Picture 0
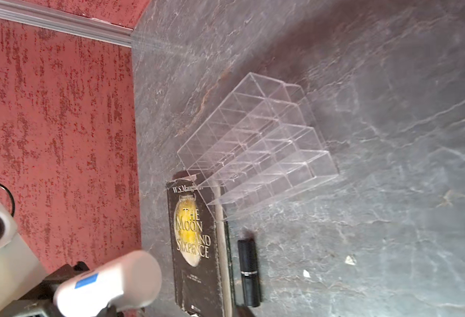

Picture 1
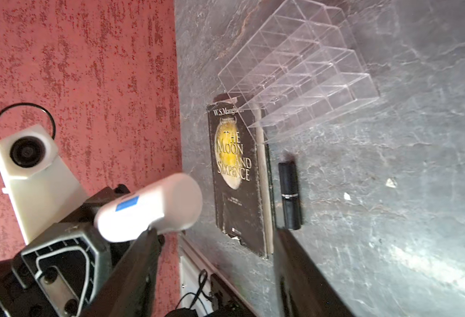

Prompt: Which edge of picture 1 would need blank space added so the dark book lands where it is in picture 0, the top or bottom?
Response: top

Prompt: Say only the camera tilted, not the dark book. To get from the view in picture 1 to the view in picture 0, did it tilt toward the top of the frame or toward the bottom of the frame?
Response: toward the top of the frame

